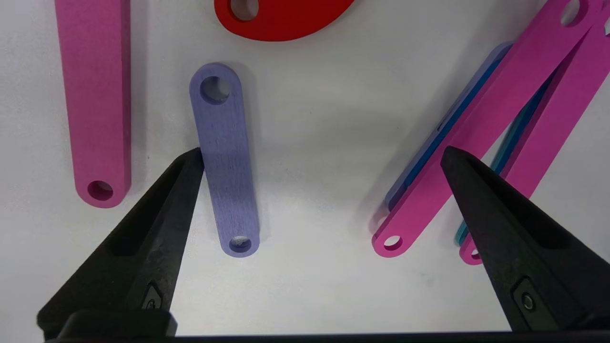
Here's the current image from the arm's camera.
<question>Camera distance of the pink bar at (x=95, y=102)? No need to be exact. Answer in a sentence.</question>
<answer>The camera's distance to the pink bar at (x=95, y=102) comes out to 10 centimetres.</answer>
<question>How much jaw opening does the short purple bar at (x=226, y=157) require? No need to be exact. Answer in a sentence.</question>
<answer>The short purple bar at (x=226, y=157) has a width of 2 centimetres.</answer>
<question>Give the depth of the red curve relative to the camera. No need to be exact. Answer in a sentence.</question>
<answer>From the viewpoint of this photo, the red curve is 10 centimetres away.</answer>
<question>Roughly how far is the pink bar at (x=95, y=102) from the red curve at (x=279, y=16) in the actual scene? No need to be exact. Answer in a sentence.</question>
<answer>Between the pink bar at (x=95, y=102) and the red curve, the distance is 7 centimetres.</answer>
